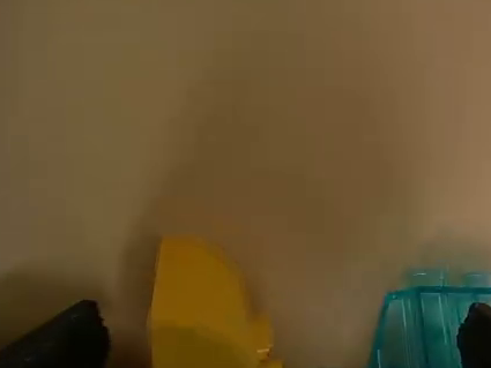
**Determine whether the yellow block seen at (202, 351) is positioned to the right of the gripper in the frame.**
no

